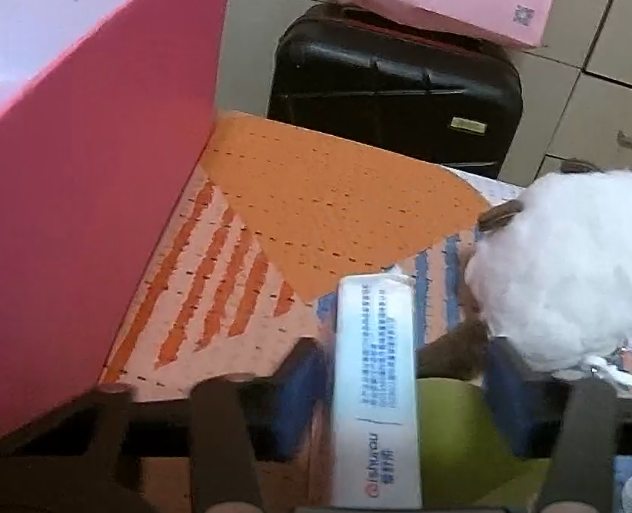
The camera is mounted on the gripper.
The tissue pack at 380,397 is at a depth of 13.1 centimetres.
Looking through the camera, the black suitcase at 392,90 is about 73.7 centimetres away.
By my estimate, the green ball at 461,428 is 14.9 centimetres from the camera.
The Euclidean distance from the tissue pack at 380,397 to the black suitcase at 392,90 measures 66.3 centimetres.
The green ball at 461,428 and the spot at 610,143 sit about 102.7 centimetres from each other.
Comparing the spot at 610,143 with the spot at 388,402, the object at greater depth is the spot at 610,143.
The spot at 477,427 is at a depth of 14.8 centimetres.
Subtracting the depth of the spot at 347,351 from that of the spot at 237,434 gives -5.3 centimetres.
